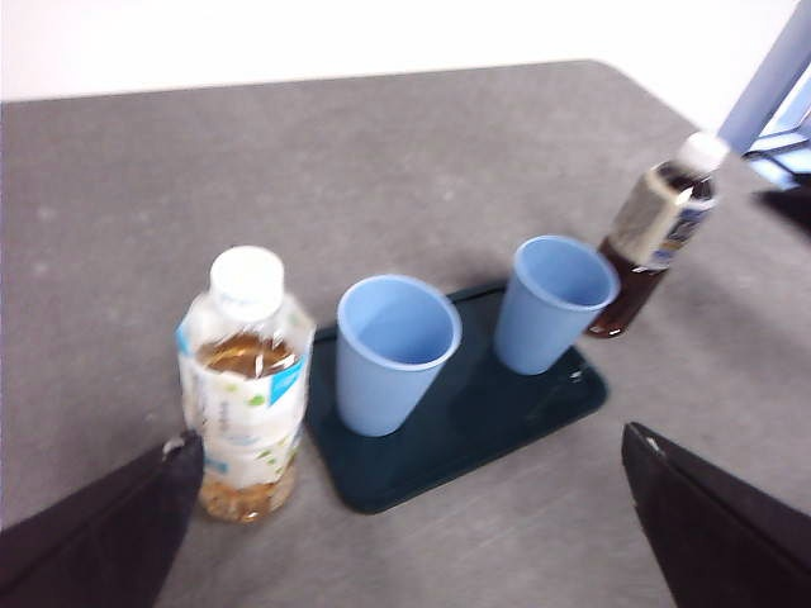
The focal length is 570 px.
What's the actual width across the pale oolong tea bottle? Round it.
0.06 m.
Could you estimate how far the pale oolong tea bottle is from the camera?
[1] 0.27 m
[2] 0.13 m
1
